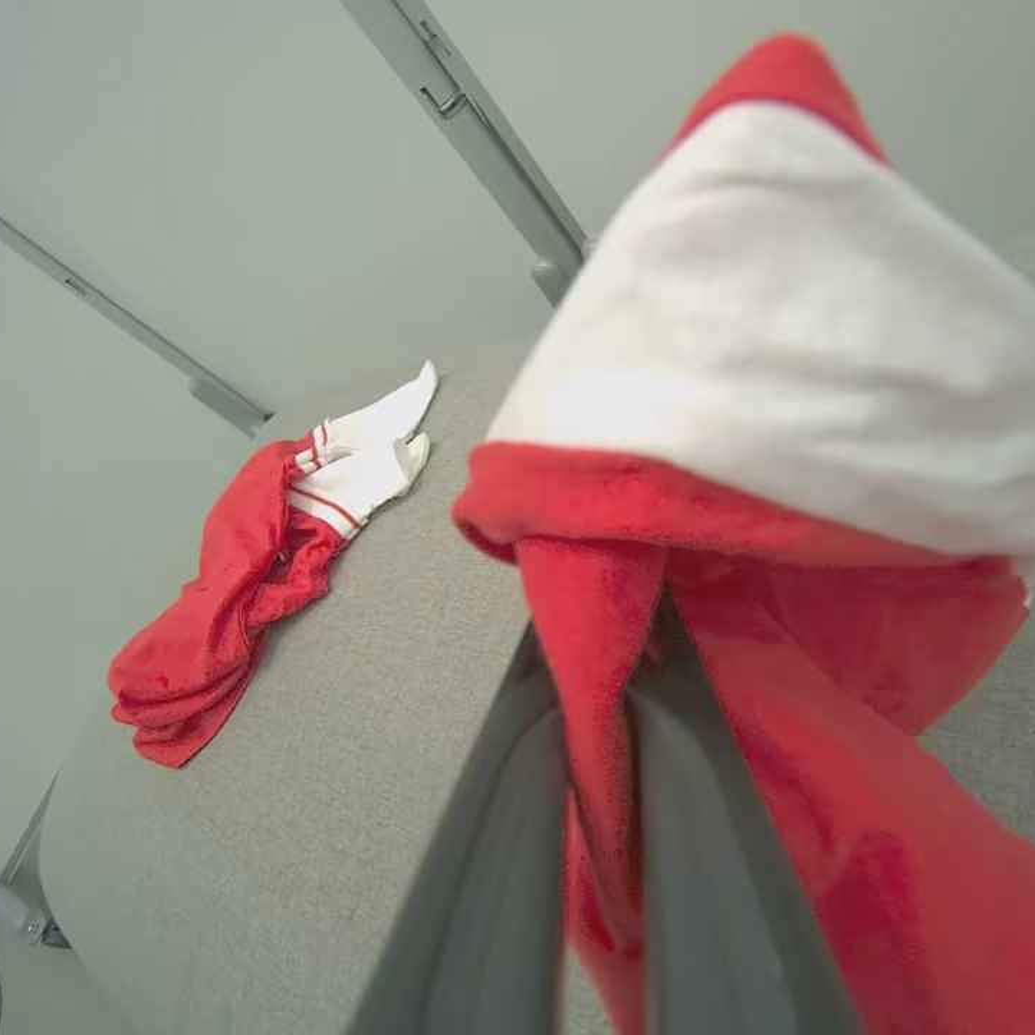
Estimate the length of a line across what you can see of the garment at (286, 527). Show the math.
Physical span ≈ 28.4 cm
Endpoints: (132, 725), (392, 392)
Span in the image = √((392 − 132)² + (725 − 392)²) = 422 px
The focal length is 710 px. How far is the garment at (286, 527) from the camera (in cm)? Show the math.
Depth = focal length × physical span / span in the image = 710 × 28.4 / 422 = 47.8 cm
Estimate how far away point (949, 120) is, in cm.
53.5
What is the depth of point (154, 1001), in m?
0.390
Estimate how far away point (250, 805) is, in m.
0.383
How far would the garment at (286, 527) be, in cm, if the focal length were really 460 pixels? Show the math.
Depth = focal length × physical span / span in the image = 460 × 28.4 / 422 = 31.0 cm
